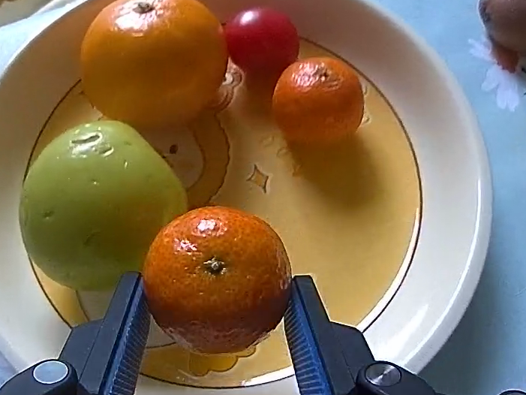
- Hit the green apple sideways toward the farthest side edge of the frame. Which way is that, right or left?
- right
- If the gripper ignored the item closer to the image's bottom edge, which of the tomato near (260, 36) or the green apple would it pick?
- the tomato
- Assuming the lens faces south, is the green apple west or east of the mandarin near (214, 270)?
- east
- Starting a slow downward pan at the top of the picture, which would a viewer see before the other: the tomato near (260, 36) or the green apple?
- the tomato
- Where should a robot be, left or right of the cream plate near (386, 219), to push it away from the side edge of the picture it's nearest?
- right
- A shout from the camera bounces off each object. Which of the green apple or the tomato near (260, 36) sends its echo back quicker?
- the green apple
